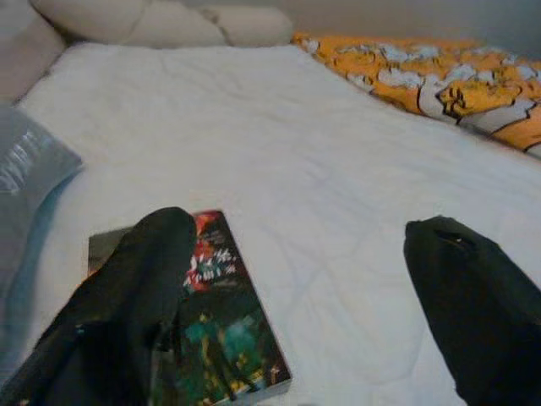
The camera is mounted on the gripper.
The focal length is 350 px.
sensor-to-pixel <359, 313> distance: 33.6 centimeters
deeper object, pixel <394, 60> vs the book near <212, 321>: pixel <394, 60>
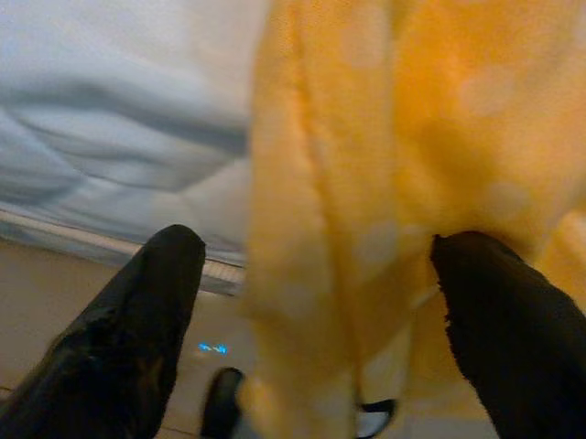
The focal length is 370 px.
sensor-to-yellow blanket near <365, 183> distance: 8.2 centimeters
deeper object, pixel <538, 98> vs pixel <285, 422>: pixel <285, 422>
